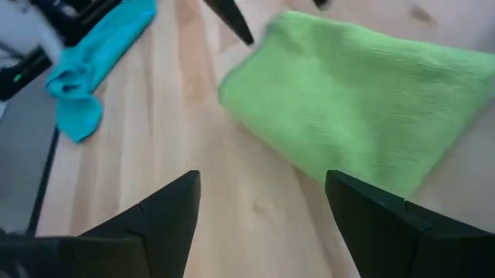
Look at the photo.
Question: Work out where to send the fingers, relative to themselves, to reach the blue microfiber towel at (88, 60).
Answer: left 26.8 centimetres, then up 3.2 centimetres, then forward 32.9 centimetres

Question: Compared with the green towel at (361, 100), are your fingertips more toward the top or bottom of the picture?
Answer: bottom

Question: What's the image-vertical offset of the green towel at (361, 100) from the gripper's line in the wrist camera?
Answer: up 2.3 centimetres

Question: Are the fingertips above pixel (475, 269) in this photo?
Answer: yes

